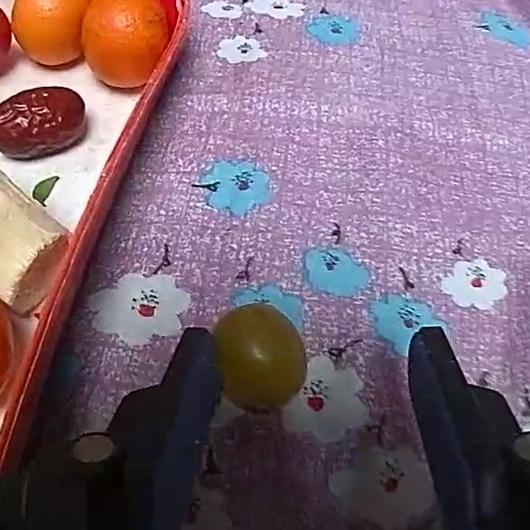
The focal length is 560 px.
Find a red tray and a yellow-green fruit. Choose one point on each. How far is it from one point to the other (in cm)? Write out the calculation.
Red tray: at (123, 139), depth ≈ 14.3 cm
Yellow-green fruit: at (259, 356), depth ≈ 12.4 cm
Difference across the image ≈ 6.5 cm
Depth difference = 14.3 − 12.4 = 1.9 cm
Distance = √(difference across the image² + depth difference²) = √(6.5² + 1.9²) = 6.8 cm
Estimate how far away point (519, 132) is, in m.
0.208
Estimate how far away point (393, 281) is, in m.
0.161
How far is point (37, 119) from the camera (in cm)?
15.5
